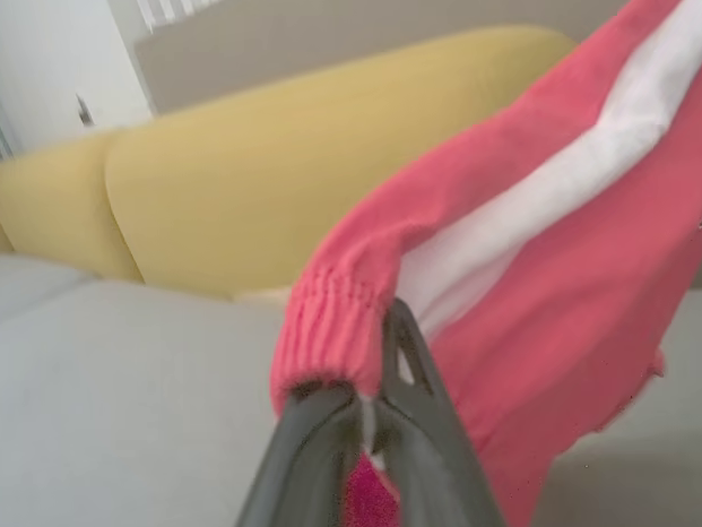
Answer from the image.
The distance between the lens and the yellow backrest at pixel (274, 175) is 87.1 cm.
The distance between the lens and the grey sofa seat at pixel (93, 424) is 68.9 cm.
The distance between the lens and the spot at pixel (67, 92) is 209.7 cm.
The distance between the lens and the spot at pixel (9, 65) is 240.4 cm.
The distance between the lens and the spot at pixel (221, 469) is 55.3 cm.
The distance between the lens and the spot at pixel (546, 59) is 64.0 cm.
